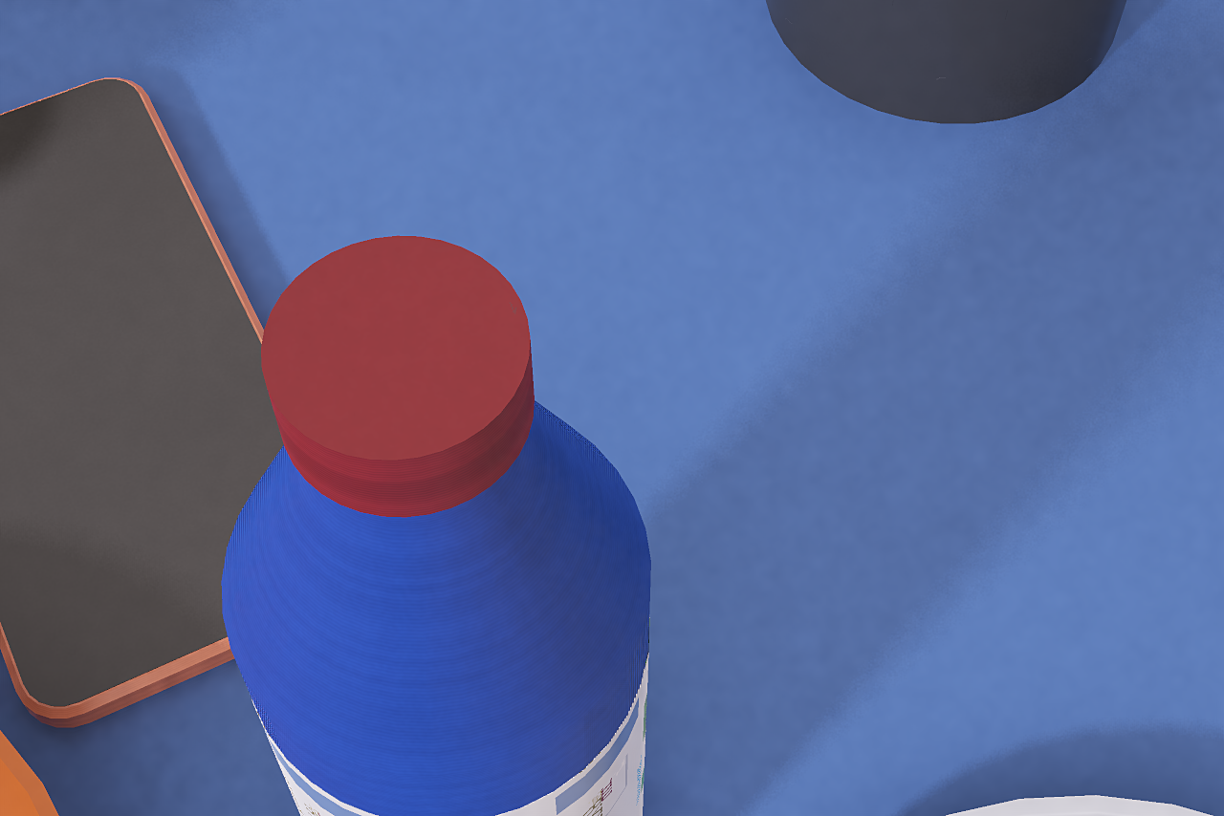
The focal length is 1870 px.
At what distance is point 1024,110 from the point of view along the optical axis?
1.533 feet

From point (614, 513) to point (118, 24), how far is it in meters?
0.291

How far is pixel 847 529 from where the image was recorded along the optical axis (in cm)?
40.8

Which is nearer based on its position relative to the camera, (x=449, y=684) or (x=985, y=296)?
(x=449, y=684)

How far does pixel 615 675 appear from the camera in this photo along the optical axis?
249 mm

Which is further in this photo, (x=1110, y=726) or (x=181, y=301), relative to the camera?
(x=181, y=301)

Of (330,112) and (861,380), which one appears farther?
(330,112)

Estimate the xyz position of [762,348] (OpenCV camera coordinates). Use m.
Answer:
(0.035, -0.014, 0.432)

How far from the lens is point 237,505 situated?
0.401m

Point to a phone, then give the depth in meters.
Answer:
(117, 408), 0.414 meters

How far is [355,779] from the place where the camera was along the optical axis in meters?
0.248

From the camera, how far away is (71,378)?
418 mm

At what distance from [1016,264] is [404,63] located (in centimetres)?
16.1

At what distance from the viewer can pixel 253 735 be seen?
1.256 feet

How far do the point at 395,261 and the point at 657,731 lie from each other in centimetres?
19.1

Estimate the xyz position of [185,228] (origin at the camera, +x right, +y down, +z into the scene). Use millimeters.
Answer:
(-100, -42, 440)

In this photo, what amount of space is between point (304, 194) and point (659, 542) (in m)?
0.128

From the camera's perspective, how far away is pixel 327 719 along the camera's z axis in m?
0.240
